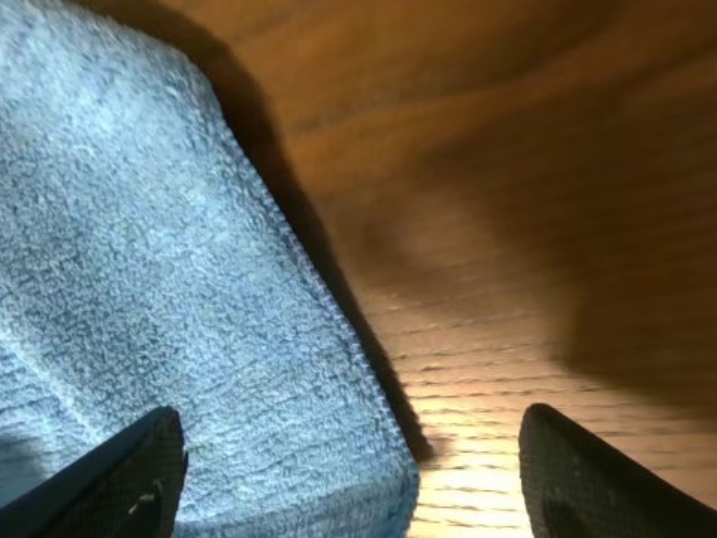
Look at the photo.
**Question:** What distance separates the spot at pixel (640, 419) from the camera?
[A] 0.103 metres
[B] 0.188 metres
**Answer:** [A]

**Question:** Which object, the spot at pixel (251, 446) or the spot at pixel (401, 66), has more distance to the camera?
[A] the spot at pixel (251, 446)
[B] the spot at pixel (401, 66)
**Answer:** [A]

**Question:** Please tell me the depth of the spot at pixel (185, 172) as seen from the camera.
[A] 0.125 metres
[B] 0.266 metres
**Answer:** [A]

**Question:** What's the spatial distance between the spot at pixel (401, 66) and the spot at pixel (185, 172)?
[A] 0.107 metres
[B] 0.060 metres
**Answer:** [B]

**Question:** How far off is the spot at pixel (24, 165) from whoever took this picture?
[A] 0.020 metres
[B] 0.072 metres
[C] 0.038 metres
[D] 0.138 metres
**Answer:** [D]

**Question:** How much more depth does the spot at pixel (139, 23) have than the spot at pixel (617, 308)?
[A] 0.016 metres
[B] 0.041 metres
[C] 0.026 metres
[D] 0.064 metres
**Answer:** [B]

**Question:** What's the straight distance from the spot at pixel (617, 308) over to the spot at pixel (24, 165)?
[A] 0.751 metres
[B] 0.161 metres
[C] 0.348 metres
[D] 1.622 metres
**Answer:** [B]

